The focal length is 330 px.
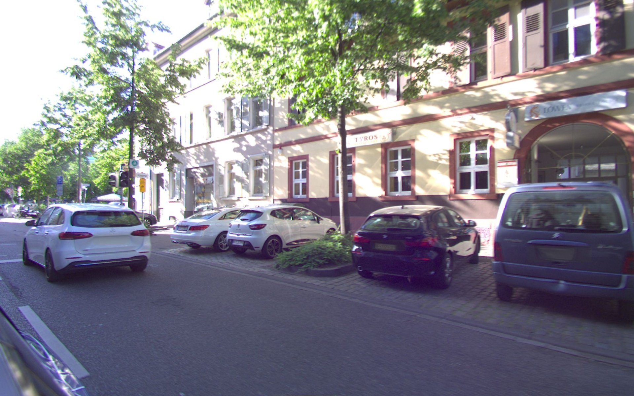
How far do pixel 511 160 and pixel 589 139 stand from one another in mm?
6251

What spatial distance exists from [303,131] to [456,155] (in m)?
7.49

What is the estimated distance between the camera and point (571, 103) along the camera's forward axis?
9.29 meters

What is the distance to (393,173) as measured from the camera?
1323 centimetres

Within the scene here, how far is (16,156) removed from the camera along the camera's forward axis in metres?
41.2

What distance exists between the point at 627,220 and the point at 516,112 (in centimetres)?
729

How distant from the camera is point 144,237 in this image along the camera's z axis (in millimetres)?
6361

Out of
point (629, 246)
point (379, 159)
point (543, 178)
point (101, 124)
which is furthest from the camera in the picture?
point (101, 124)

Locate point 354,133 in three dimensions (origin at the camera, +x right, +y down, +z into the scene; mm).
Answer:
(1859, -2662, 14296)

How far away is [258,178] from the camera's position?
63.1ft

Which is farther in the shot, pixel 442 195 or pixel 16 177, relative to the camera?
pixel 16 177

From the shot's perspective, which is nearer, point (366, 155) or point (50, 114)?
point (366, 155)

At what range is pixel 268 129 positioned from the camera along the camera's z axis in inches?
711

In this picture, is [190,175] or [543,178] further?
[190,175]

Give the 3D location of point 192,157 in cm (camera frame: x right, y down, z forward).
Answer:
(-860, -276, 2366)

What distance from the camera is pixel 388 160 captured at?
44.1 ft

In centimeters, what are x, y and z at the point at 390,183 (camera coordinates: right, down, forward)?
(320, -52, 1346)

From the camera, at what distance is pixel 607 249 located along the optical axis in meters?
4.07

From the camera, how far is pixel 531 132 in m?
10.1

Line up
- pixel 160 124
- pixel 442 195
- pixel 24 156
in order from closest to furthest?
pixel 442 195, pixel 160 124, pixel 24 156

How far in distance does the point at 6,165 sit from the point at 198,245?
151 feet

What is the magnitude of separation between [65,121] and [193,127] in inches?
418

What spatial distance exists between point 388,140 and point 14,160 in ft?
162
